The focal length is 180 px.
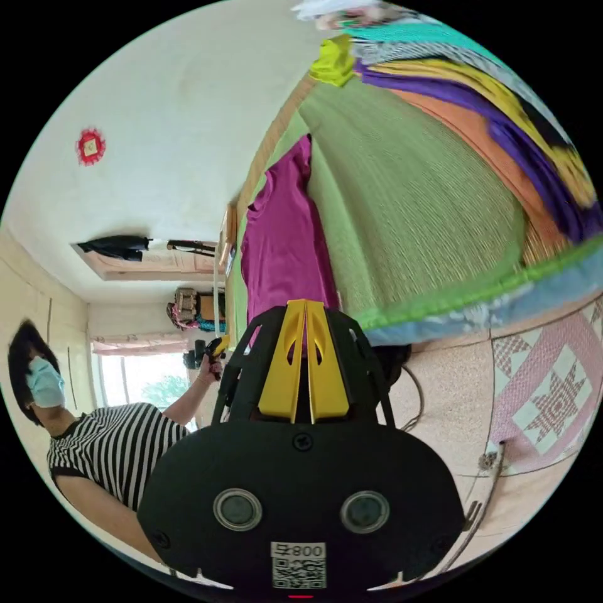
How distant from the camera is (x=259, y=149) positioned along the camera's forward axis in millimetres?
856

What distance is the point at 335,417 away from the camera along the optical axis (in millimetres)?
60

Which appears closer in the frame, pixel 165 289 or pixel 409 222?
pixel 409 222

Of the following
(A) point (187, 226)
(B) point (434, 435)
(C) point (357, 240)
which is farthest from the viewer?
(A) point (187, 226)

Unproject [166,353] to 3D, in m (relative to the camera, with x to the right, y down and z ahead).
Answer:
(-3.190, 1.107, 3.414)

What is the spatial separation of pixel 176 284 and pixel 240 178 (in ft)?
8.438

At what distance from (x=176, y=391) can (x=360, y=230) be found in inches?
194.24

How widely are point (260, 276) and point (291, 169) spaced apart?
456 mm

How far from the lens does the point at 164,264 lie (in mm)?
2234

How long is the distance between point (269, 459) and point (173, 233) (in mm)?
2188

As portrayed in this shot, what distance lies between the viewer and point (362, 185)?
287 mm

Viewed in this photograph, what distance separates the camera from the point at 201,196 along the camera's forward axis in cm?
116.0

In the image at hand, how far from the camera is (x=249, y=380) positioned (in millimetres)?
68

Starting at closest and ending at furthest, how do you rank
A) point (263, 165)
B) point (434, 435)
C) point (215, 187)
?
1. point (434, 435)
2. point (263, 165)
3. point (215, 187)

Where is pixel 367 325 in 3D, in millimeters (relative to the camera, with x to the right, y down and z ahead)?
(118, 32, 292)

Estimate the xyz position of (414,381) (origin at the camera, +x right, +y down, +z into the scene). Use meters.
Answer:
(0.572, 0.372, 0.726)

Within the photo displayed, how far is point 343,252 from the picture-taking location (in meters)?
0.343

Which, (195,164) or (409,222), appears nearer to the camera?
(409,222)

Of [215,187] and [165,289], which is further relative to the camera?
[165,289]

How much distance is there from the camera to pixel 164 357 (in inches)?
134.09

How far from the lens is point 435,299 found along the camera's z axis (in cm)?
19.3

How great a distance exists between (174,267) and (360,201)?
3.071m

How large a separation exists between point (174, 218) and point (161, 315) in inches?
123.35
